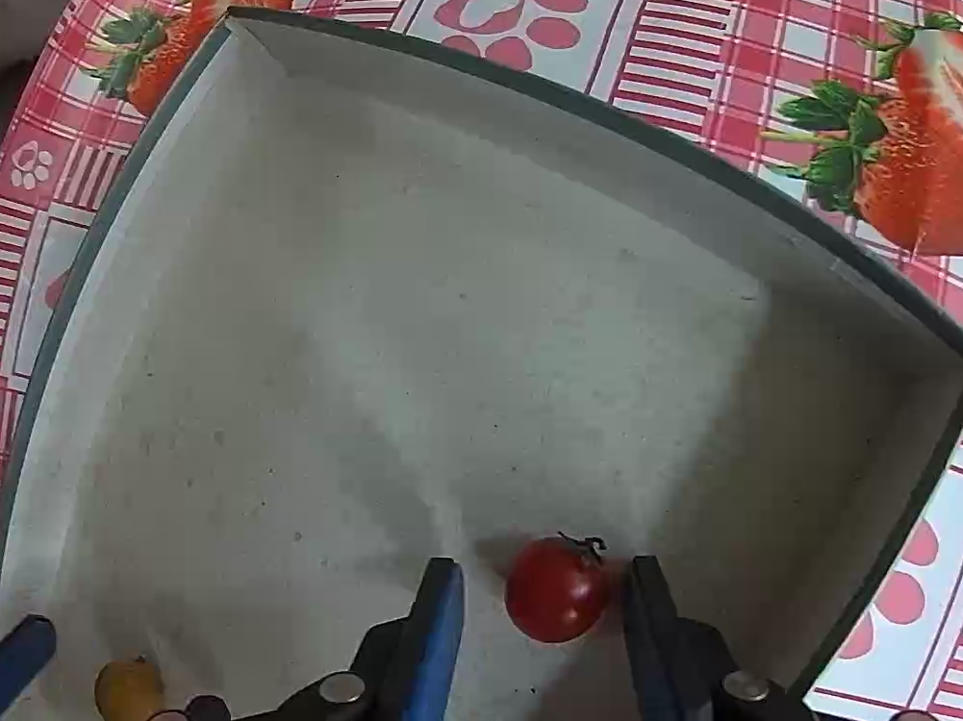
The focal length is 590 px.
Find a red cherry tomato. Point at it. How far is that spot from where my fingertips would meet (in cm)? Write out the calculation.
Where the fingertips would meet: pixel (544, 590), depth ≈ 12.9 cm
Red cherry tomato: pixel (556, 584), depth ≈ 11.8 cm
Ahead = object depth − fingertip depth = 11.8 − 12.9 = -1.1 cm
Right of the fingertips ≈ 0.2 cm
Down from the fingertips ≈ -0.5 cm
Total distance = √(ahead² + right² + down²) = √((-1.1)² + 0.2² + (-0.5)²) = 1.2 cm
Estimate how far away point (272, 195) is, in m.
0.15
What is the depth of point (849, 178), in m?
0.13
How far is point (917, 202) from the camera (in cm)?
12.2
